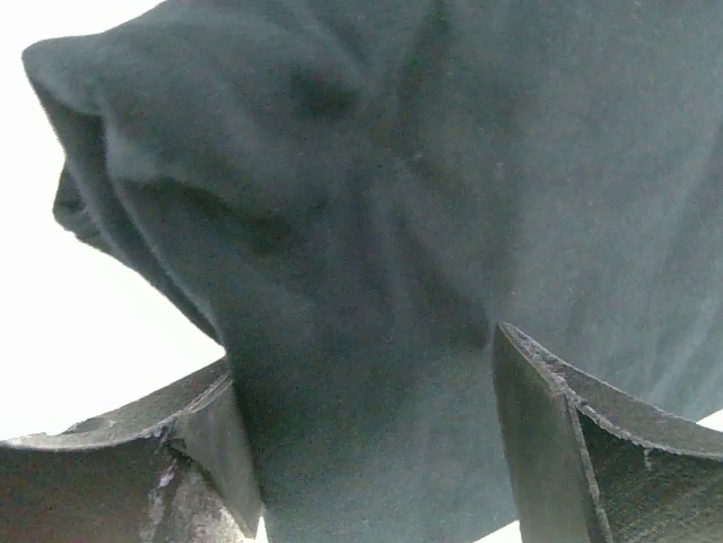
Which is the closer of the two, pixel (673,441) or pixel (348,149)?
pixel (673,441)
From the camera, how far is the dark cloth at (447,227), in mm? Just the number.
134
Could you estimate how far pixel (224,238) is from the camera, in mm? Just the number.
110
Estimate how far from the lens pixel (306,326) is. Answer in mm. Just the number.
119
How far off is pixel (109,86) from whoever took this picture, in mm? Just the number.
94
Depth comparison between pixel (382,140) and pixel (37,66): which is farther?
pixel (382,140)
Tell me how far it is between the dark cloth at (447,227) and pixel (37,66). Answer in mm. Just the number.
97
